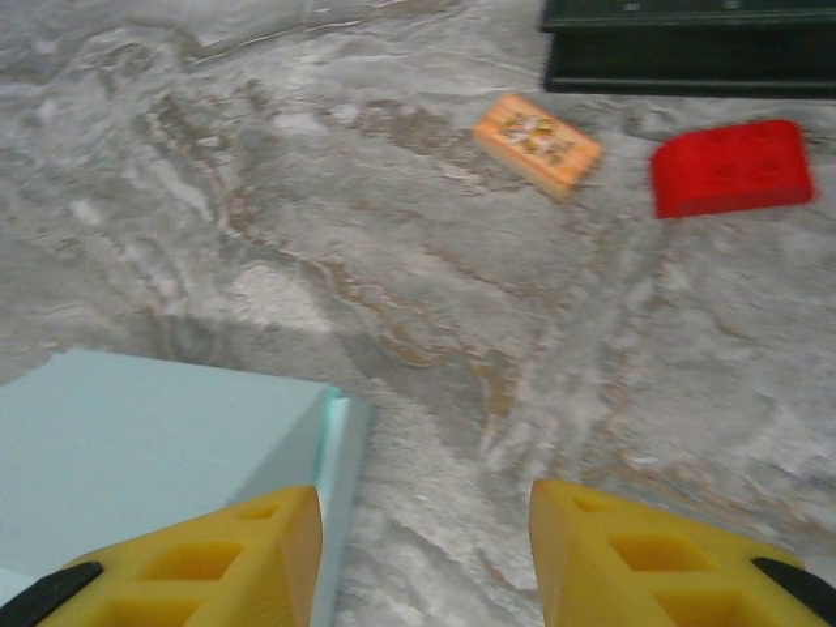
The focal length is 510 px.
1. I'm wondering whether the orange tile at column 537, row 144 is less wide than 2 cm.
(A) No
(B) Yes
A
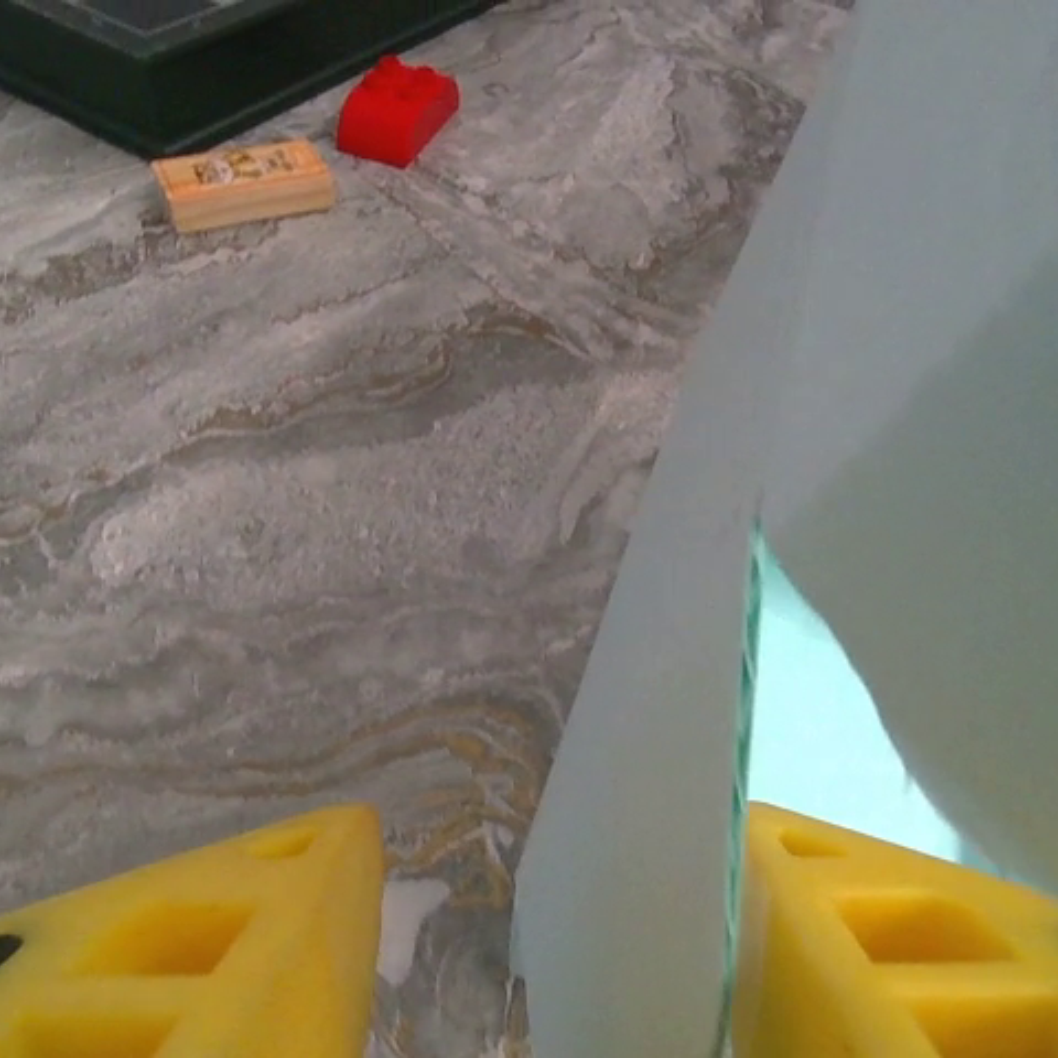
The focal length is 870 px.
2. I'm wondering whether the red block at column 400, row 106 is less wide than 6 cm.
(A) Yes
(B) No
A
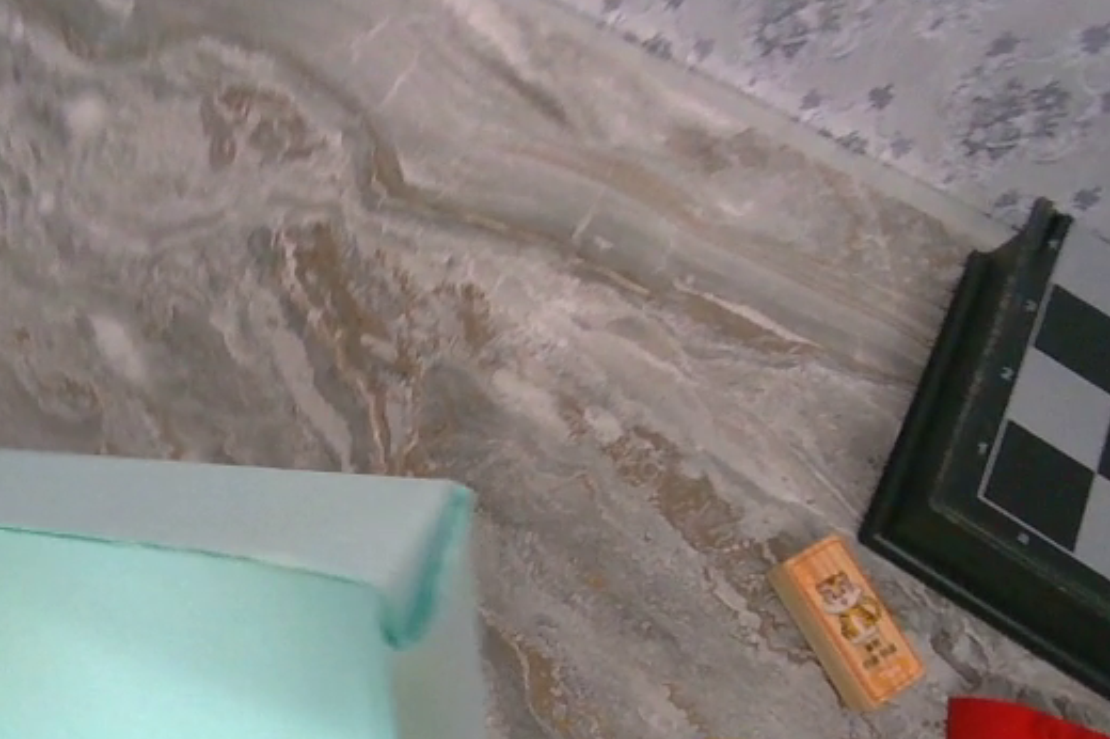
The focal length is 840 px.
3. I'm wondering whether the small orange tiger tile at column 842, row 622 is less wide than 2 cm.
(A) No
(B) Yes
A
